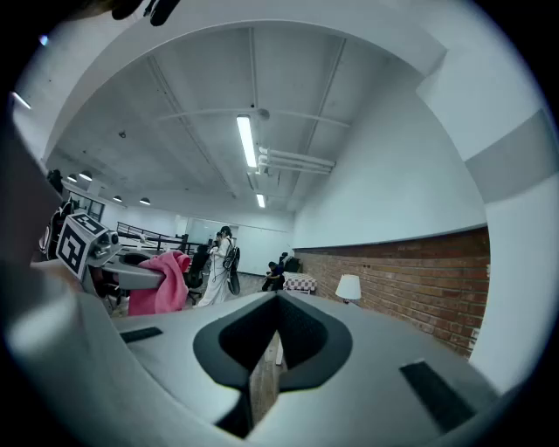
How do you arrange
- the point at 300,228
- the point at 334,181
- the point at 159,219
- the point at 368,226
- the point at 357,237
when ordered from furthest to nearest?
the point at 159,219 → the point at 300,228 → the point at 334,181 → the point at 357,237 → the point at 368,226

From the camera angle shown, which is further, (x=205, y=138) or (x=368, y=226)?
(x=205, y=138)

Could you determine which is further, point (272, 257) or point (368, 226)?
point (272, 257)

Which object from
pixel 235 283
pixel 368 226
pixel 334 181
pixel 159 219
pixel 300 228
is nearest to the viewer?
pixel 368 226

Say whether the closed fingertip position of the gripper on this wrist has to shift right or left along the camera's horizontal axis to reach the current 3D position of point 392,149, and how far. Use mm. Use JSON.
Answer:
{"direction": "right", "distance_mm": 928}

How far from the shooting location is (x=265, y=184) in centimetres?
310.3

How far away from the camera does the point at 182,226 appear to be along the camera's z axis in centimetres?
537.6

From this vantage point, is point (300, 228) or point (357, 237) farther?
point (300, 228)

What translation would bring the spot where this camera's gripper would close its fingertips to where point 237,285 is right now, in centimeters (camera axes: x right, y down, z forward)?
(-78.2, 112.9, 215.4)

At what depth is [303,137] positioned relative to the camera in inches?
79.97

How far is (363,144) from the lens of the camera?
1.197 m

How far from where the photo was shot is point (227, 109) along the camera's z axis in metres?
1.425

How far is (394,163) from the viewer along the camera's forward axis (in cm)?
78.4

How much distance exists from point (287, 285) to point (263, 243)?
3.261m

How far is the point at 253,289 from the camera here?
3.468m

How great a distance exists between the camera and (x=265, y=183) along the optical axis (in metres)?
3.049

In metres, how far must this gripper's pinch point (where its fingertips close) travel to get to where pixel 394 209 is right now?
1.103

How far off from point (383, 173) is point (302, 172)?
216.4 cm

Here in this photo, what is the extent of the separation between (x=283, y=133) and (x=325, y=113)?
31.88 inches

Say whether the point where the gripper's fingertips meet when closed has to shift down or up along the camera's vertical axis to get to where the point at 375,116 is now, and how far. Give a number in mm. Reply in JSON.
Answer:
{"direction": "up", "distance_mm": 1141}

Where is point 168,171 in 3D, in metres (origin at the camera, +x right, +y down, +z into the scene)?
(-3.885, -1.771, 3.615)

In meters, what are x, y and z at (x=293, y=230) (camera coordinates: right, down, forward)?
(0.592, 0.381, 5.606)

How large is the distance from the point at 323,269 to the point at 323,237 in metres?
0.597

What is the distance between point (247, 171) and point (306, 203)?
1.969 metres

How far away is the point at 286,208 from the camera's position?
553.2 cm

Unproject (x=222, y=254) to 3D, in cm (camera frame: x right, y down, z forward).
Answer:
(-95.0, 54.1, 205.4)

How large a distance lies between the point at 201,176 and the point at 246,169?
7.819 feet
